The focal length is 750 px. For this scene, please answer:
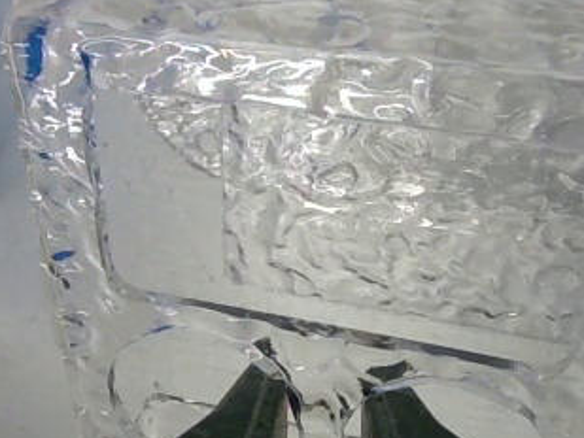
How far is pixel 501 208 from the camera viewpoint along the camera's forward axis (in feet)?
0.334

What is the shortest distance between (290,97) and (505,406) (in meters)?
0.059

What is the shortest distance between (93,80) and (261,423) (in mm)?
54

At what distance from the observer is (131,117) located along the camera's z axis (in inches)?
4.34

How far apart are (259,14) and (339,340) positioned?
0.169ft

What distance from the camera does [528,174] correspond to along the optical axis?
0.099 metres

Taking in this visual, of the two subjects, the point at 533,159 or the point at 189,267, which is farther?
the point at 189,267

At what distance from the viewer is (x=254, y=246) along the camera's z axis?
0.377 feet

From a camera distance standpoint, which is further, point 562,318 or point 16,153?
point 16,153

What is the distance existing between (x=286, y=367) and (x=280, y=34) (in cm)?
5.4

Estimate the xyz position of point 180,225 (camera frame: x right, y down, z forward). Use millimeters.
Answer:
(-17, 1, 116)

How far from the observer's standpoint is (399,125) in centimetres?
10.1

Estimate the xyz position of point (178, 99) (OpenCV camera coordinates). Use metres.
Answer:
(-0.016, -0.017, 0.107)

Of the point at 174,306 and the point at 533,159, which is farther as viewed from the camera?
the point at 174,306

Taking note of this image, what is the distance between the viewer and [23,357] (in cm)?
33.5

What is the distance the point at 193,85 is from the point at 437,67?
0.034 metres

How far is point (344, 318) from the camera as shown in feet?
0.384

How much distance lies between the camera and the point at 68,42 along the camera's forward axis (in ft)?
0.357

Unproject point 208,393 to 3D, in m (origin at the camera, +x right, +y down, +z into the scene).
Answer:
(-0.015, 0.031, 0.132)

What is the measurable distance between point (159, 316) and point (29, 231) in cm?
20.6

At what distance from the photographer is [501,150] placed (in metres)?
0.098

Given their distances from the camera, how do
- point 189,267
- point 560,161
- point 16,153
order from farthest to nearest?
point 16,153 → point 189,267 → point 560,161

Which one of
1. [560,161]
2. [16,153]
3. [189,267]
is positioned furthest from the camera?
[16,153]
